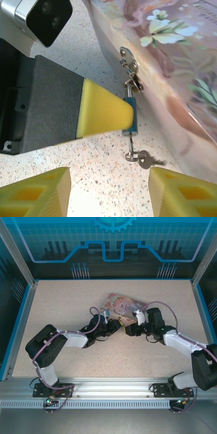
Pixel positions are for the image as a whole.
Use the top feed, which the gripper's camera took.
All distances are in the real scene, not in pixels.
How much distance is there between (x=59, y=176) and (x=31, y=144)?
0.105ft

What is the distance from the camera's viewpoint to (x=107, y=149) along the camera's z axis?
0.747 feet

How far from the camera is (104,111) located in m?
0.106

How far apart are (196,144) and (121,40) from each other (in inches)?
3.06

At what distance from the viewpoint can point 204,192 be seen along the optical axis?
68mm

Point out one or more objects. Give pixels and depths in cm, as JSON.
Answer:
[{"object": "key", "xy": [144, 159], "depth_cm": 20.1}]

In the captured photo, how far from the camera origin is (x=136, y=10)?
12.4 cm

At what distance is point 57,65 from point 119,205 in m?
0.166

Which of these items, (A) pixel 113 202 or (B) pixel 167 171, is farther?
(A) pixel 113 202

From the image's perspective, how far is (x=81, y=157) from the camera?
24.0 cm

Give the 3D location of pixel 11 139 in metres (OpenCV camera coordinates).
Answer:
(-0.061, 0.020, 0.110)

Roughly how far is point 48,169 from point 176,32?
0.240 m

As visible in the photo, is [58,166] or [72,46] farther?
[72,46]

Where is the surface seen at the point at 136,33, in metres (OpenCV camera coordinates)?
(0.017, -0.047, 0.111)

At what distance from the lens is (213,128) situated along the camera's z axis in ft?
0.231

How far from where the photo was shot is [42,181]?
74 mm

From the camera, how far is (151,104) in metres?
0.125
